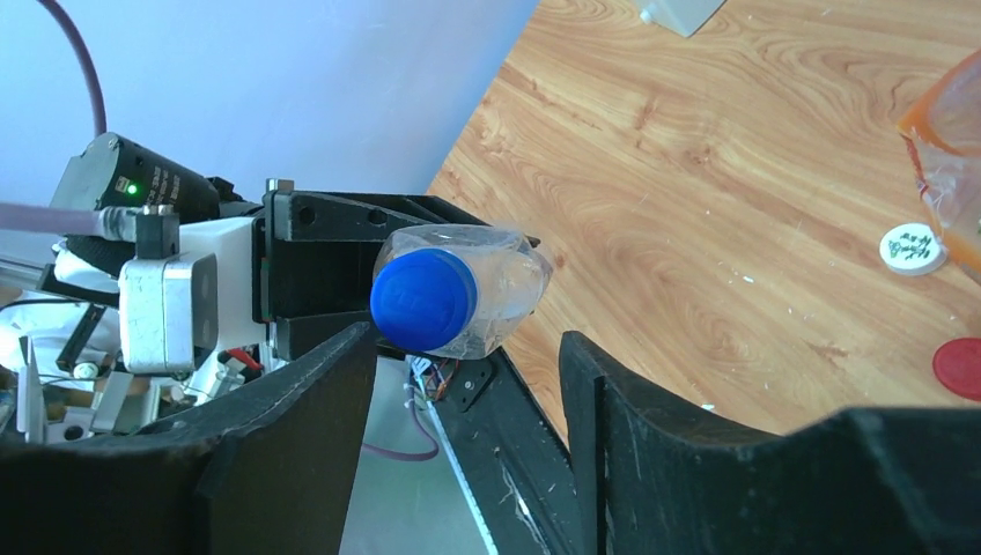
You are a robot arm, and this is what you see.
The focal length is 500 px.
Query: The blue cap @ <423, 289>: how wide? Answer in cm. Roughly is fine. Number only.
Result: 3
Query: Between the blue cap @ <423, 289> and the white cap @ <911, 249>, which is further from where the shot was taken?
Result: white cap
